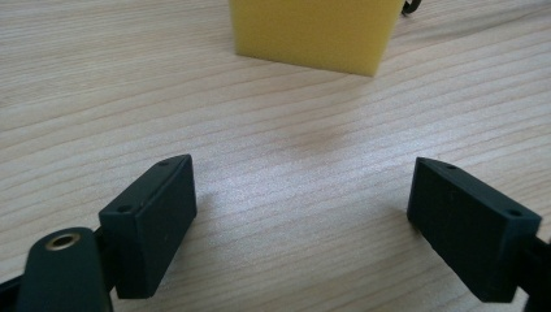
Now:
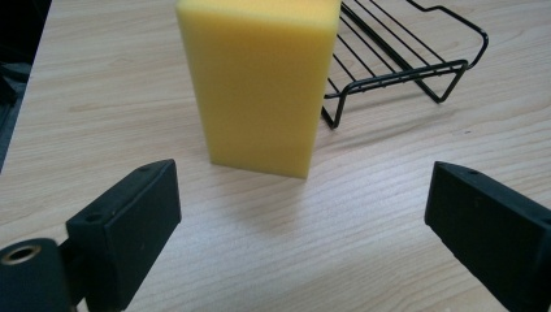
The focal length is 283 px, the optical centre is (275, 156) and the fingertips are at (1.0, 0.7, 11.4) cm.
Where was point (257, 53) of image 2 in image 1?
out of view
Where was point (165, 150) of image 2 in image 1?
[172, 37]
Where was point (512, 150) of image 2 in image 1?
out of view
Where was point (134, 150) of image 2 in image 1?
[129, 36]
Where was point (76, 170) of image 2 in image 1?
[49, 60]
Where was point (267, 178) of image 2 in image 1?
[316, 75]
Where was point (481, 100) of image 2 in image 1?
out of view
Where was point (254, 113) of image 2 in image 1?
out of view
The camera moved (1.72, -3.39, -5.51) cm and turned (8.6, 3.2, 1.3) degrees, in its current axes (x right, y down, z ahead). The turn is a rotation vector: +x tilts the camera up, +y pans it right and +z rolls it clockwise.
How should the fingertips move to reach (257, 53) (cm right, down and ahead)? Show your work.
In image 1: out of view, so can't triangulate
Estimated depth: about 12.5 cm
Right of the camera = (x - centre x) * depth / focal length = (257 - 275) * 12.5 / 283 = -0.8 cm
Down from the camera = (y - centre y) * depth / focal length = (53 - 156) * 12.5 / 283 = -4.5 cm
Offset = (right, down, depth) - fingertips = (-0.8, -4.5, 12.5) - (1.0, 0.7, 11.4) = (-1.8, -5.2, 1.1) cm
Would closing now pinch that exact spot? no
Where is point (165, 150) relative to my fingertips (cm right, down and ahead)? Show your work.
In image 1: (172, 37)
Lens distortion: small
With the camera's turn undone = (172, 37) rotated by (-8.6, -3.2, -1.3) degrees = (157, 85)
Parallax in y = 85 - 150 = -65 px
Pixels from centre = 85 - 156 = -71 px
Depth = (focal length * move down - pixels from centre * move ahead) / parallax = (283 * (-3.39) - (-71) * (-5.51)) / (-65) = (-959.37 - 391.21) / (-65) = -1350.58 / (-65) = 20.8 cm
Right of the camera = (x - centre x) * depth / focal length = (165 - 275) * 20.8 / 283 = -8.1 cm
Down from the camera = (y - centre y) * depth / focal length = (150 - 156) * 20.8 / 283 = -0.4 cm
Offset = (right, down, depth) - fingertips = (-8.1, -0.4, 20.8) - (1.0, 0.7, 11.4) = (-9.1, -1.1, 9.4) cm
Would closing now pinch that exact spot? no
